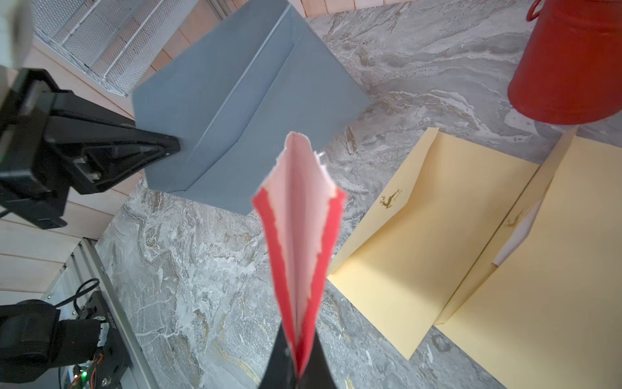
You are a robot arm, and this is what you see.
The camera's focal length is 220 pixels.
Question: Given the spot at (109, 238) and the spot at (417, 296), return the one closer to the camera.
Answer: spot at (417, 296)

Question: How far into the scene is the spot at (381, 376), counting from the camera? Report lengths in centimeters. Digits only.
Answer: 20.9

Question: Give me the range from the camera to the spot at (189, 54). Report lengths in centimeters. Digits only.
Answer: 17.3

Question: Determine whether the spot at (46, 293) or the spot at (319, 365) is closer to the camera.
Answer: spot at (319, 365)

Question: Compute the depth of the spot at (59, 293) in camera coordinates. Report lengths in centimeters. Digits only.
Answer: 53.5

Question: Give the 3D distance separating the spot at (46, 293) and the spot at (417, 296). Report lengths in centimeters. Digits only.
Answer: 85.9

